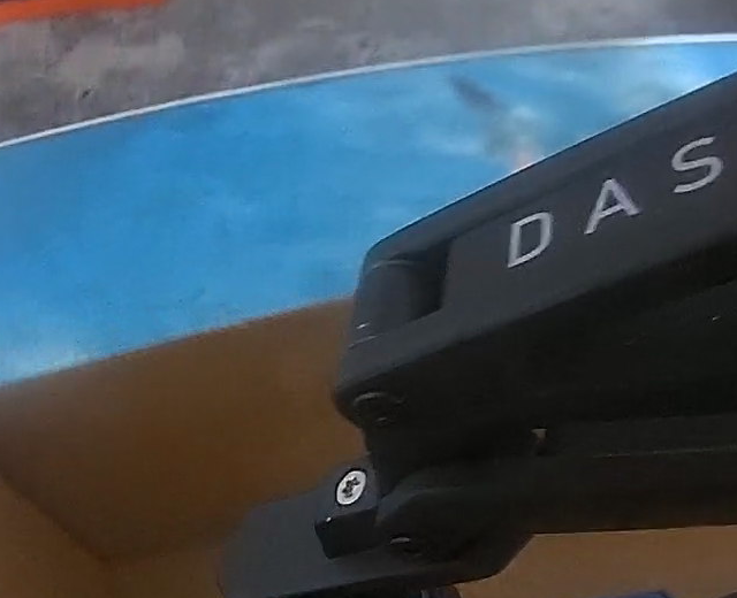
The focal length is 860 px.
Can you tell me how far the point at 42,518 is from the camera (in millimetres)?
223

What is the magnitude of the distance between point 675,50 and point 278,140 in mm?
208

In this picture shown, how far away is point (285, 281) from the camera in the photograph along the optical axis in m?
0.329

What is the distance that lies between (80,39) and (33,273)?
0.985m

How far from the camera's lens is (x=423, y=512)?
0.317 feet

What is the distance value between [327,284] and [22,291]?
0.124m

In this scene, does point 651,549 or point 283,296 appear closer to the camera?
point 651,549

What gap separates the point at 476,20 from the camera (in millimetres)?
1154

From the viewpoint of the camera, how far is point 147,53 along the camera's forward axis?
3.799ft

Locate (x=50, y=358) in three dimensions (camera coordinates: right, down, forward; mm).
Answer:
(-120, 21, 309)

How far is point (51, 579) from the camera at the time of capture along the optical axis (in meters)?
0.215

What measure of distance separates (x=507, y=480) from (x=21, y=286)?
28.3 centimetres

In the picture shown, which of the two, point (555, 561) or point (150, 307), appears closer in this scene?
point (555, 561)

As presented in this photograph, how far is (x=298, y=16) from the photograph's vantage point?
1178 mm

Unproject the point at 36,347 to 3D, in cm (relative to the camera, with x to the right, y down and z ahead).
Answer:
(-12.7, 1.7, 31.2)

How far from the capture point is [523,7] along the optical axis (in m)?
1.170

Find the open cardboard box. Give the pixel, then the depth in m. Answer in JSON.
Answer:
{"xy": [14, 511], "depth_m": 0.206}
